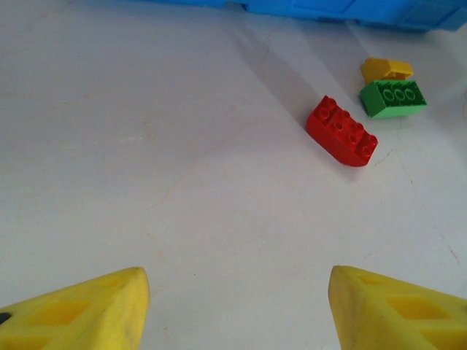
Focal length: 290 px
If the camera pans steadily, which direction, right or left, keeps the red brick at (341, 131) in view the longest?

right

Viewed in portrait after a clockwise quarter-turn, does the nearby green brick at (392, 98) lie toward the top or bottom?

bottom

